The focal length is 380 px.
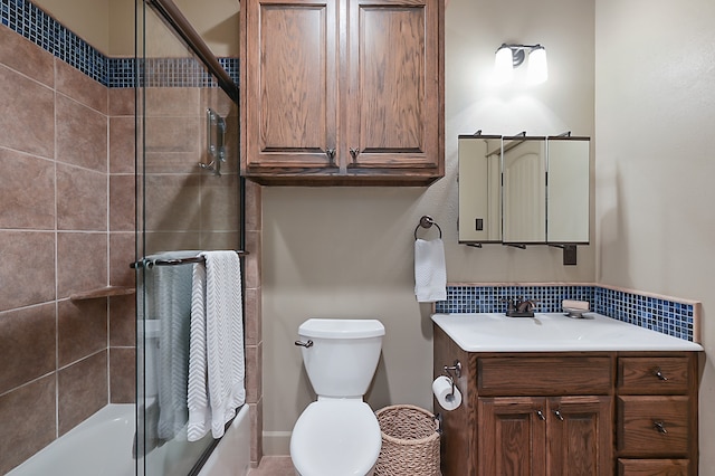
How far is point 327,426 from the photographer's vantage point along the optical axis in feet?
5.32

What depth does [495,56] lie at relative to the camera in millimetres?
2096

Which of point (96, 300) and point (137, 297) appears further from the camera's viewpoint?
point (96, 300)

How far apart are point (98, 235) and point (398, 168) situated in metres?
1.55

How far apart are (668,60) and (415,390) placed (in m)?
1.96

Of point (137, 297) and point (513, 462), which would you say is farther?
point (513, 462)

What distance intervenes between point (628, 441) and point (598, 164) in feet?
4.49

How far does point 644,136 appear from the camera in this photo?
1756 millimetres

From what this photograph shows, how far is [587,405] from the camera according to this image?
1.45 meters

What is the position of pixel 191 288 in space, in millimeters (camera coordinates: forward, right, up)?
(1282, -558, -171)

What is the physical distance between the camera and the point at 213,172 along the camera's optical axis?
5.28 ft

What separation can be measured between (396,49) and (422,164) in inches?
21.2

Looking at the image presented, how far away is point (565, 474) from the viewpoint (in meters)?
1.44

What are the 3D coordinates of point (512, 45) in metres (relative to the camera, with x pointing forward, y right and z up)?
(2.06, 0.84, 1.04)

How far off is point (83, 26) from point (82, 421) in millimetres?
1919

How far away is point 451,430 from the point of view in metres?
1.70

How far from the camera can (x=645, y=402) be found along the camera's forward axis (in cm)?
144

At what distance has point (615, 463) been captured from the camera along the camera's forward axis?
57.0 inches

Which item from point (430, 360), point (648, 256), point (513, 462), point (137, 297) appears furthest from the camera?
point (430, 360)

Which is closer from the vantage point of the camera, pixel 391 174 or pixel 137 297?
pixel 137 297

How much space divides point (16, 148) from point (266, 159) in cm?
96

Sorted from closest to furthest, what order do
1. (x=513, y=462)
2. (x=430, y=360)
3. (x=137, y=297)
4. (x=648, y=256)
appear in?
1. (x=137, y=297)
2. (x=513, y=462)
3. (x=648, y=256)
4. (x=430, y=360)

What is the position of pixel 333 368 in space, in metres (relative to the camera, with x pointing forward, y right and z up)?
(1.86, -0.12, -0.64)
